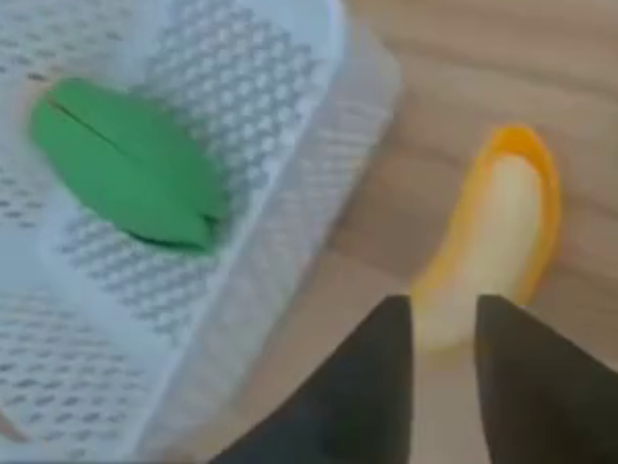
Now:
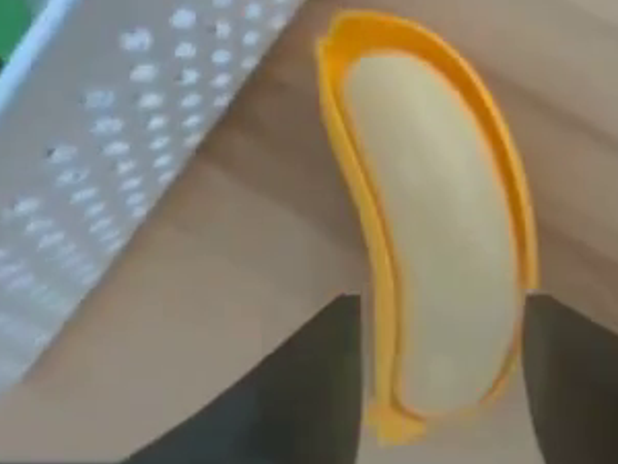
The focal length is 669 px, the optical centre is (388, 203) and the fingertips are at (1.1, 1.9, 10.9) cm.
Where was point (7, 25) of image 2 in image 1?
[215, 198]
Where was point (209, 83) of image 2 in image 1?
[324, 203]
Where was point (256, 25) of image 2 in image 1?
[346, 169]
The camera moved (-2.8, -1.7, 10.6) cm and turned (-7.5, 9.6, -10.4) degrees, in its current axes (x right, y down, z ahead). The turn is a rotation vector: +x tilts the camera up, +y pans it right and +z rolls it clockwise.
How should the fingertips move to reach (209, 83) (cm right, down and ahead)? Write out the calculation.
Match in image 1: (324, 203)
Lens distortion: small
With the camera's turn undone = (324, 203) rotated by (7.5, -9.6, 10.4) degrees = (216, 91)
Shift in y = 91 - 83 = 8 px, too small to triangulate
Depth by eye ~ 13.2 cm
Right of the camera = (x - centre x) * depth / focal length = (209 - 388) * 13.2 / 669 = -3.5 cm
Down from the camera = (y - centre y) * depth / focal length = (83 - 203) * 13.2 / 669 = -2.4 cm
From the fingertips = (right, down, depth) - fingertips = (-3.5, -2.4, 13.2) - (1.1, 1.9, 10.9) = (-4.6, -4.3, 2.3) cm
Between the fingers? no
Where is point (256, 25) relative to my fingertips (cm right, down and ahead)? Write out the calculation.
Match in image 1: (346, 169)
Lens distortion: small, but the parallax is too slight for a reliable depth
Depth by eye ~ 13.2 cm
Right of the camera = (x - centre x) * depth / focal length = (256 - 388) * 13.2 / 669 = -2.6 cm
Down from the camera = (y - centre y) * depth / focal length = (25 - 203) * 13.2 / 669 = -3.5 cm
From the fingertips = (right, down, depth) - fingertips = (-2.6, -3.5, 13.2) - (1.1, 1.9, 10.9) = (-3.7, -5.4, 2.3) cm
Between the fingers? no
